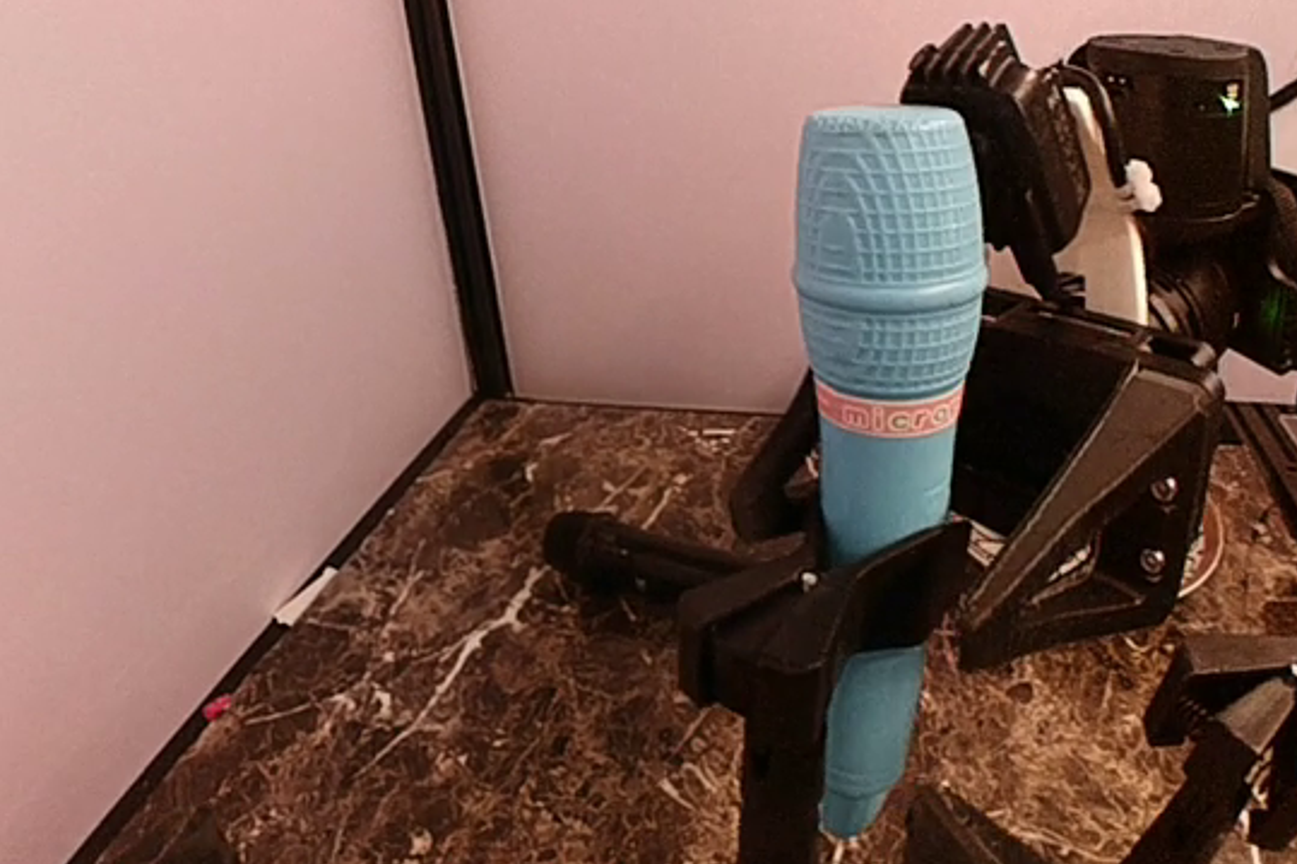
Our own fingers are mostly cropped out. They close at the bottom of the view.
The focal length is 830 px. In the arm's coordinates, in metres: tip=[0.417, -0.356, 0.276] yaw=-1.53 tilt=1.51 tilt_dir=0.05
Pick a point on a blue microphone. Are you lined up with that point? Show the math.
Blue microphone: pixel (891, 239)
Going straight down, the gripper lands: below the picture
Gap right in the picture ≈ 0.068 m
Gap up in the picture ≈ 0.081 m
Picture right, in the arm's axes = (cos(yaw), sin(yaw)) = (cos(-1.53), sin(-1.53)) = (0.041, -0.999)
Picture up, in the arm's axes = (-sin(yaw), cos(yaw)) = (0.999, 0.041)
Move = gap right · picture right + gap up · picture up = 0.068 · (0.041, -0.999) + 0.081 · (0.999, 0.041) = (0.084, -0.065) m
Target = tip + move = (0.417, -0.356) + (0.084, -0.065) = (0.501, -0.421) m
Distance to move = √(0.084² + (-0.065)²) = 0.106 m
Lined up (within 0.02 m)? 0.106 ≥ 0.02, so no
